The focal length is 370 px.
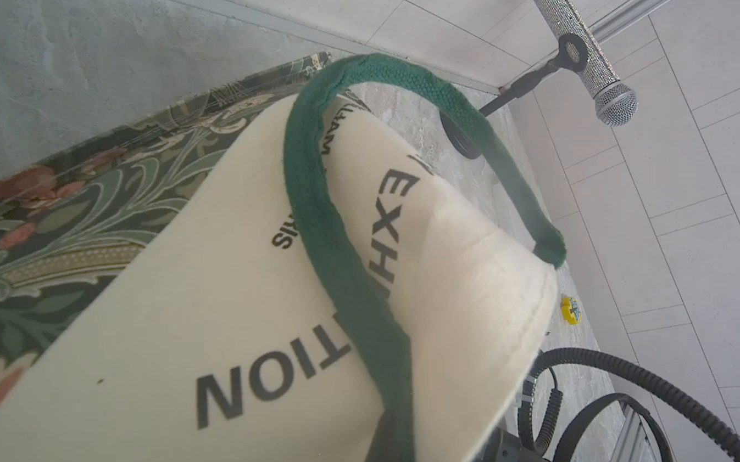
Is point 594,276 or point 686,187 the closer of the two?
point 686,187

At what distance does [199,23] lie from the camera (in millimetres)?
356

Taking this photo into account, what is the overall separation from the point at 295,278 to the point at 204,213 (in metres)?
0.047

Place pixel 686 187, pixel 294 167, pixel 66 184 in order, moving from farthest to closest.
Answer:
pixel 686 187, pixel 66 184, pixel 294 167

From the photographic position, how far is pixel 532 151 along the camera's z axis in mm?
845

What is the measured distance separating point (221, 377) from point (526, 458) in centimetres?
20.8

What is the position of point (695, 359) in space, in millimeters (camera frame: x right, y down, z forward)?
(656, 243, 671)

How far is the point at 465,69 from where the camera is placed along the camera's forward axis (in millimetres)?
703

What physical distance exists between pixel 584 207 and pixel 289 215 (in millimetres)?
824

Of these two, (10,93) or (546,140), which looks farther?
(546,140)

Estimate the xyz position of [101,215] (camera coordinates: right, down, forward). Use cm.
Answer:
(-12.1, -0.7, 18.7)

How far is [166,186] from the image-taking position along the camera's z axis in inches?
7.46

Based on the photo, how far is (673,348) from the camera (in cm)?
69.7

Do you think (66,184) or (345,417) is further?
(66,184)

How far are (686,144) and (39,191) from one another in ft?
2.903

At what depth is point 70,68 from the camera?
282mm

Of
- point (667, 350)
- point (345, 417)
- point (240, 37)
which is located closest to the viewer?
point (345, 417)

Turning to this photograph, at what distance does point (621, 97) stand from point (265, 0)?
44.4cm

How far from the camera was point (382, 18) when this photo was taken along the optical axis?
1.645 feet

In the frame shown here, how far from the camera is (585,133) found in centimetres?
74.9

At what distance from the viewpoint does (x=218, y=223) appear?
144 millimetres

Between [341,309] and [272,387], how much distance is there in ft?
0.089

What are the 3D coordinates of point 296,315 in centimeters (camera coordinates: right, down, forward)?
(-2.2, 2.4, 12.1)
